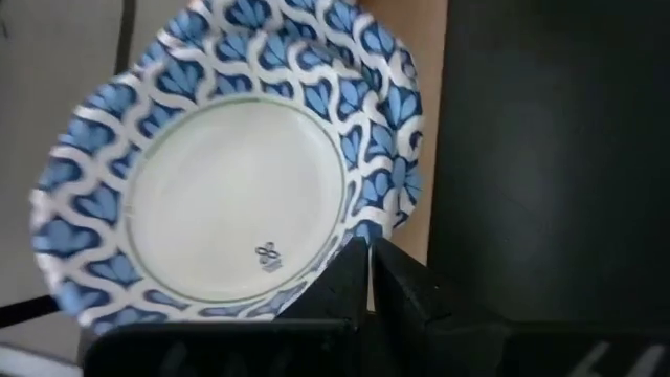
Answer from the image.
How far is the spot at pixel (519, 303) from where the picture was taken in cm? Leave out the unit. 24.9
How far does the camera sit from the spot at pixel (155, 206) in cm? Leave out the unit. 20.3
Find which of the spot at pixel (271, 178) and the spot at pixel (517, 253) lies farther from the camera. spot at pixel (517, 253)
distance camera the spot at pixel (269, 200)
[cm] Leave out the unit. 21.1
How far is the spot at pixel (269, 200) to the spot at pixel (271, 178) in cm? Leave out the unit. 1.4
